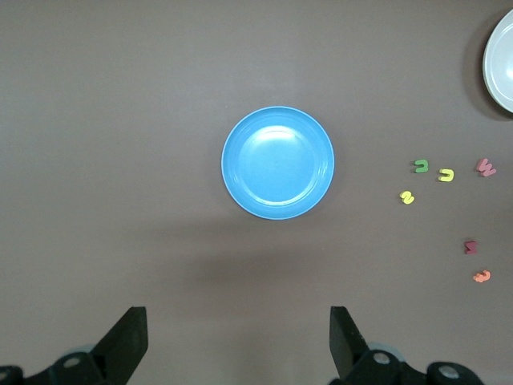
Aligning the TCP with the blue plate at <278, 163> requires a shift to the right.
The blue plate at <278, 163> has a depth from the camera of 561 mm.
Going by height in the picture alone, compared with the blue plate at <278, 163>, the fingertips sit lower.
